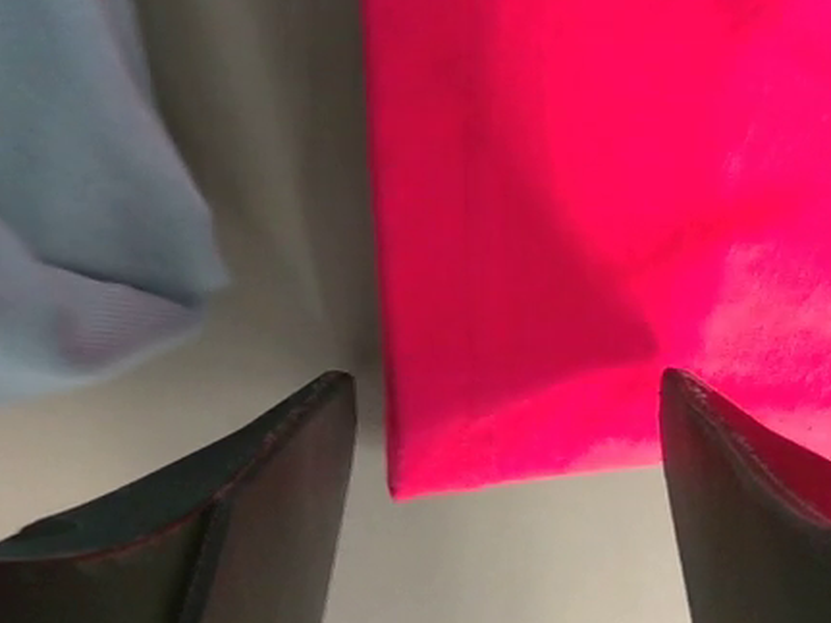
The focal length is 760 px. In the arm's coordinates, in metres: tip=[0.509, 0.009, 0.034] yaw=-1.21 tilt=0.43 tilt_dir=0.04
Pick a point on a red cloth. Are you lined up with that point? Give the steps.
Red cloth: at (741, 103)
Spot straight below the gripper: (501, 379)
Offset right in the picture ≈ 0.043 m
Offset up in the picture ≈ 0.054 m
Picture right, in the arm's axes = (cos(yaw), sin(yaw)) = (cos(-1.21), sin(-1.21)) = (0.353, -0.936)
Picture up, in the arm's axes = (-sin(yaw), cos(yaw)) = (0.936, 0.353)
Move = offset right × picture right + offset up × picture up = 0.043 × (0.353, -0.936) + 0.054 × (0.936, 0.353) = (0.066, -0.021) m
Goal = tip + move = (0.509, 0.009) + (0.066, -0.021) = (0.575, -0.012) m
Distance to move = √(0.066² + (-0.021)²) = 0.069 m
Lined up (within 0.02 m)? 0.069 ≥ 0.02, so no
